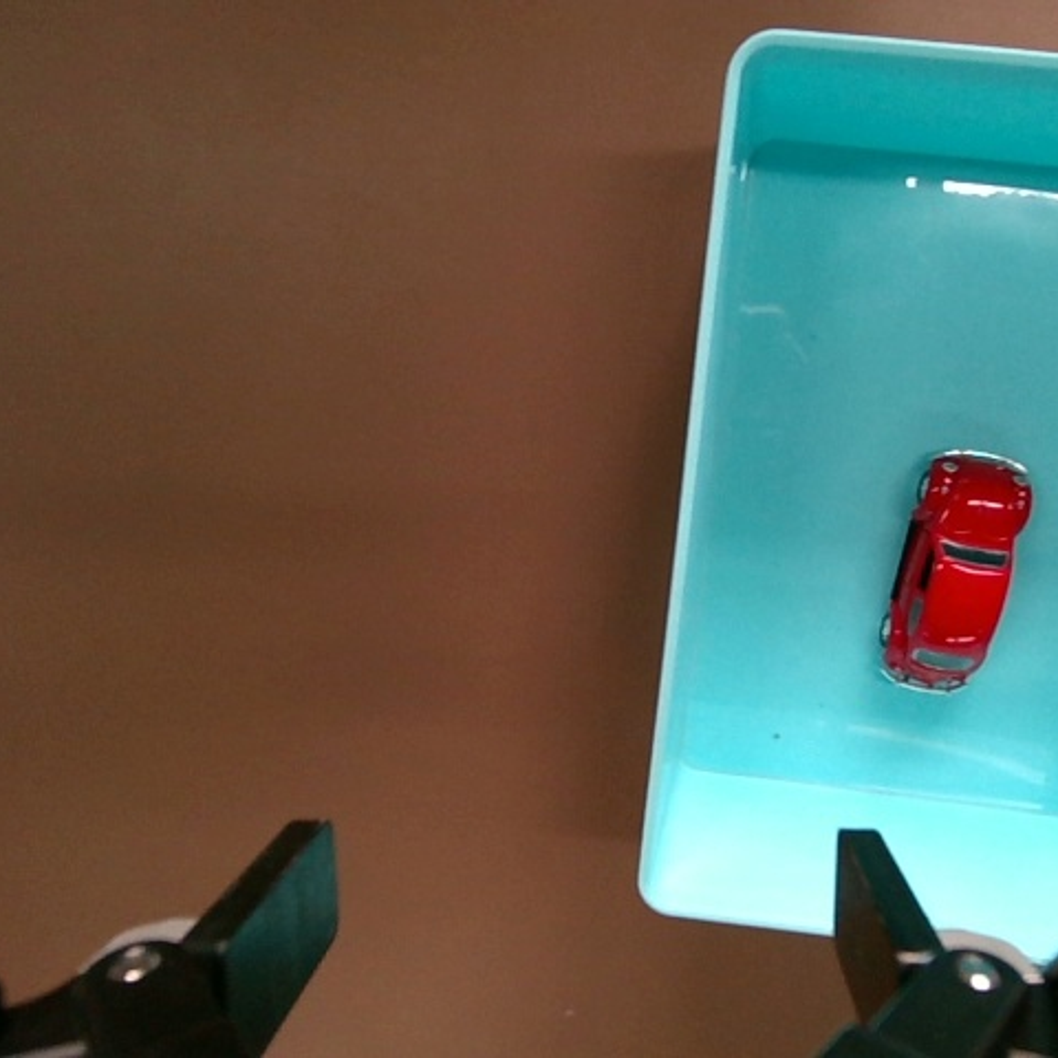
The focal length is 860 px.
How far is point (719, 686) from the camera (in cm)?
42.2
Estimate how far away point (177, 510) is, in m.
0.423
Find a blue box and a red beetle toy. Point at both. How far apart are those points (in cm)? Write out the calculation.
Blue box: at (688, 552), depth ≈ 31.8 cm
Red beetle toy: at (957, 569), depth ≈ 36.2 cm
Offset across the image ≈ 11.7 cm
Depth offset = 36.2 - 31.8 = 4.4 cm
Total distance = √(offset across the image² + depth offset²) = √(11.7² + 4.4²) = 12.5 cm
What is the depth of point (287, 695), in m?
0.443
